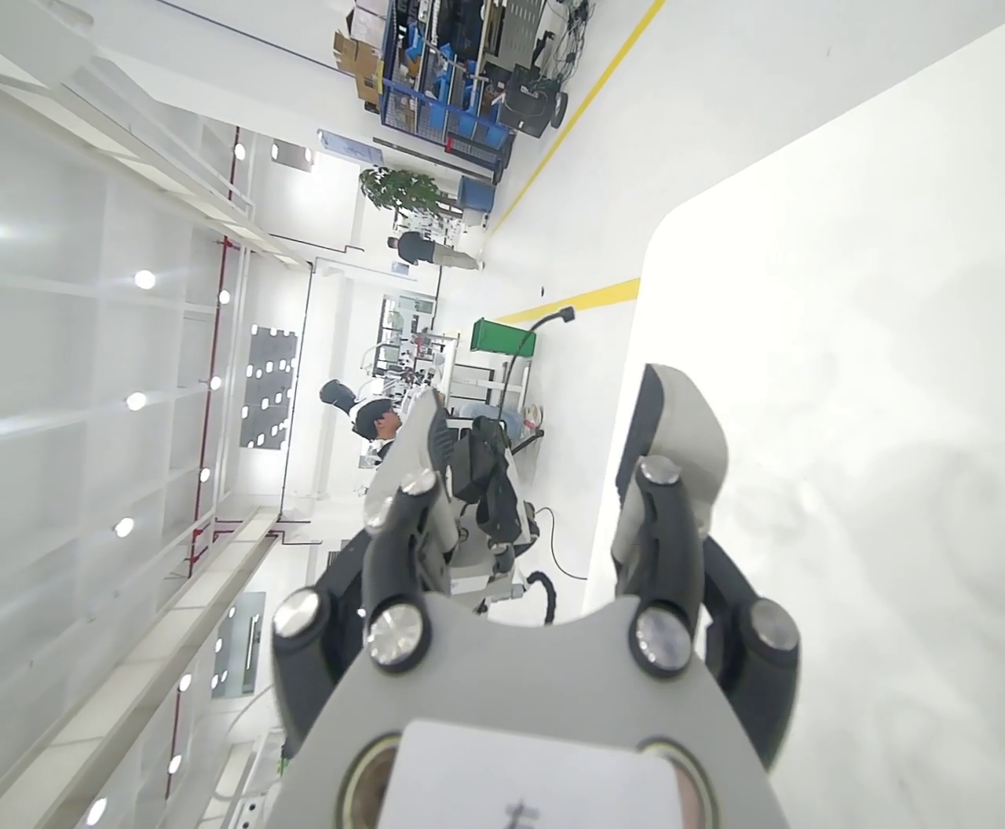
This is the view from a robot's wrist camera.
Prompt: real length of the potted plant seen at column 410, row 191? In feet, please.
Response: 4.1ft

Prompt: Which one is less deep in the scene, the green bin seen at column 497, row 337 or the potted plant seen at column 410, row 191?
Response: The green bin

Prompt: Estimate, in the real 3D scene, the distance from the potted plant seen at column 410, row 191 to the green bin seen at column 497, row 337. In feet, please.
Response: 11.7ft

